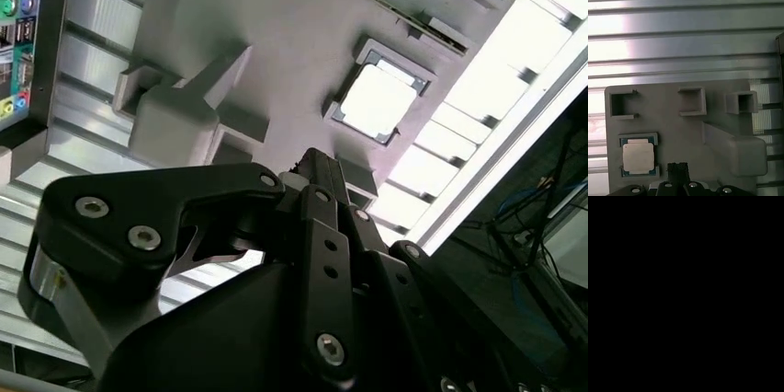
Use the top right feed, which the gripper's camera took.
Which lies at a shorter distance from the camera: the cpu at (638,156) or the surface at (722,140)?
The surface at (722,140) is closest.
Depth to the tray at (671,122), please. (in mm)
The depth is 289 mm.
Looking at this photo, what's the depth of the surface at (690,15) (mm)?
Looks like 301 mm.
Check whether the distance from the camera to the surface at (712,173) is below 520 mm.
yes
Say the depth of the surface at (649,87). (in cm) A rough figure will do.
Roughly 29 cm from the viewpoint.
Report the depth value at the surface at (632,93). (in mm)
About 257 mm.
